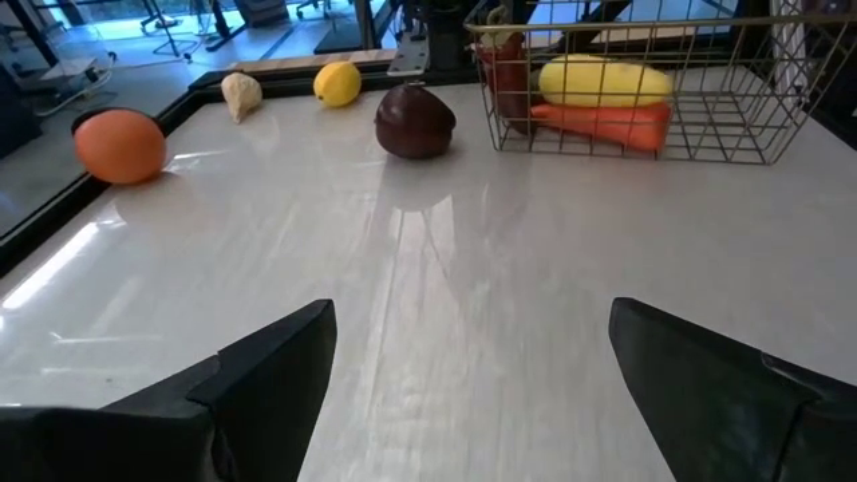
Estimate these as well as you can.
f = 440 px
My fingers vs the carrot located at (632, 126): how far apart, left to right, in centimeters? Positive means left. -16.5
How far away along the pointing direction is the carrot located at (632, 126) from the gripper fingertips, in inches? 11.8
